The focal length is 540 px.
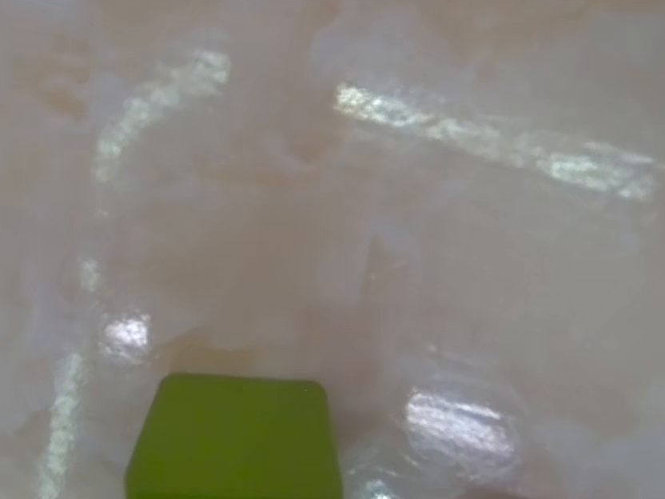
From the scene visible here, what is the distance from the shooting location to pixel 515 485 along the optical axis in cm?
10.8

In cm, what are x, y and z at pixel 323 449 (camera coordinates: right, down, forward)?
(-0.2, 2.8, 8.0)

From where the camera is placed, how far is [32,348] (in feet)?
0.30

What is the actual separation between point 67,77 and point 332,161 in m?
0.04

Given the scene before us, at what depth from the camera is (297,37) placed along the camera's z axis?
0.08 m

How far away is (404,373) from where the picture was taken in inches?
3.96

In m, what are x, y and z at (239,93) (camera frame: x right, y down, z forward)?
(-0.015, -0.023, 0.085)

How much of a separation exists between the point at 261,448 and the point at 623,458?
0.228 ft

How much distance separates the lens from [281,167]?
0.09m

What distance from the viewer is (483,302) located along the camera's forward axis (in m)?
0.10

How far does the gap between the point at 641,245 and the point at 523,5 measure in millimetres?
41

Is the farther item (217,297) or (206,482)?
(217,297)

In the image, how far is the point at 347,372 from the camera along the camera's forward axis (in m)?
0.10

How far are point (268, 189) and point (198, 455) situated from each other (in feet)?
0.14

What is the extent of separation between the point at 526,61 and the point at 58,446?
10.5cm

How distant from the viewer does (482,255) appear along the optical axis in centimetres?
9.6

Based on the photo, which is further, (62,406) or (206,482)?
(62,406)

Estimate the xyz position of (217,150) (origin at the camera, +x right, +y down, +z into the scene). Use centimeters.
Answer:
(-2.0, -1.5, 8.7)

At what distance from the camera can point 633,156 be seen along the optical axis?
9.4 centimetres

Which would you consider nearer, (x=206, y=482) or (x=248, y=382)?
(x=206, y=482)
